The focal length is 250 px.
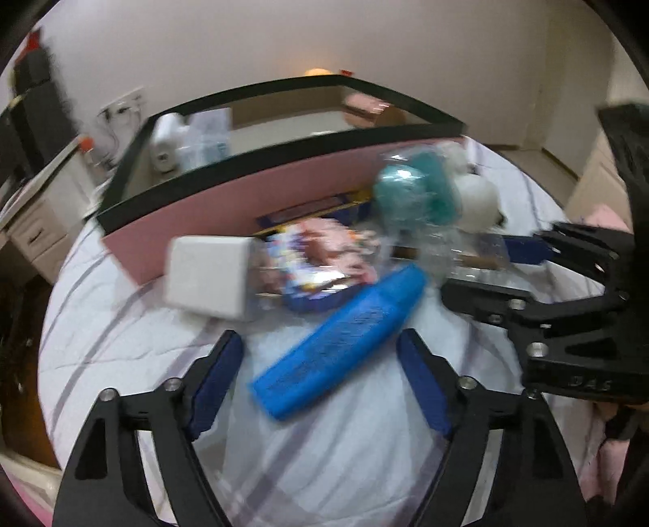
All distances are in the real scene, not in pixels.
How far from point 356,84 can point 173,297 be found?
1.084ft

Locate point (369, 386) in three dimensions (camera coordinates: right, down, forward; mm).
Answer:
(23, 53, 101)

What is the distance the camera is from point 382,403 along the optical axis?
0.10 metres

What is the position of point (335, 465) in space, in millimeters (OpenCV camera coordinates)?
(7, 82, 78)

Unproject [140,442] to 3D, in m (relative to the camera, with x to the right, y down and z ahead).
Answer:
(-0.088, 0.087, 0.075)

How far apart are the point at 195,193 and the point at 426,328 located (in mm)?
140

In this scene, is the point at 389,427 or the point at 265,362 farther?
the point at 265,362

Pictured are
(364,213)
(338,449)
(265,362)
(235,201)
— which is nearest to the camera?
(338,449)

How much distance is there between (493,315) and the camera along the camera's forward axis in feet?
0.30

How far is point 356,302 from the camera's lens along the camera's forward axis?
112 millimetres

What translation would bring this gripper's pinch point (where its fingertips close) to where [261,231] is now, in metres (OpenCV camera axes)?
(-0.033, -0.055, 0.012)

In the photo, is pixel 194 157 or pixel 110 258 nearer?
pixel 194 157

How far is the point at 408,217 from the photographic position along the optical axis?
126mm

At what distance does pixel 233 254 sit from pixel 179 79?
1243mm

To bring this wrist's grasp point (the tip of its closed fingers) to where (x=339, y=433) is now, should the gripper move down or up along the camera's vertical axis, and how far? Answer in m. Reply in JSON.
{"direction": "down", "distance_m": 0.035}

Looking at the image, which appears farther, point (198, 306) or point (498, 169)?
point (498, 169)

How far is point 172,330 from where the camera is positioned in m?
0.12

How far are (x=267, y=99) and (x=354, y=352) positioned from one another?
33.2cm

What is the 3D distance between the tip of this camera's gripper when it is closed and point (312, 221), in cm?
6.1

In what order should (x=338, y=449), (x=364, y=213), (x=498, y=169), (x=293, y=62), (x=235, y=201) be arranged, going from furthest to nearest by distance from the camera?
(x=293, y=62)
(x=498, y=169)
(x=364, y=213)
(x=235, y=201)
(x=338, y=449)

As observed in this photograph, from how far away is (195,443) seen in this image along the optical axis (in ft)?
0.27

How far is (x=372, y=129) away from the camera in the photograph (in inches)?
5.37

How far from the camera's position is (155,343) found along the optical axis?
4.40 inches

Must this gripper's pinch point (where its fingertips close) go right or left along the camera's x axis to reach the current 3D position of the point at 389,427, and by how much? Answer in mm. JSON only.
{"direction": "right", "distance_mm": 31}

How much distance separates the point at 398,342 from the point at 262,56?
1.32 metres

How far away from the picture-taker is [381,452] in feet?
0.27

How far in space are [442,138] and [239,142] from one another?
0.703 ft
